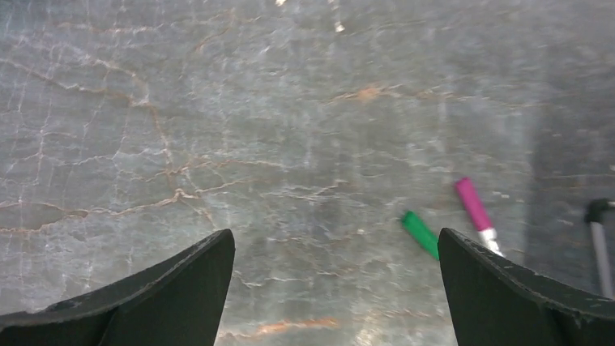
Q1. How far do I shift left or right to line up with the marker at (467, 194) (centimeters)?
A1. 9.6 centimeters right

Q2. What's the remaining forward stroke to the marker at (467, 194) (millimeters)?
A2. 85 millimeters

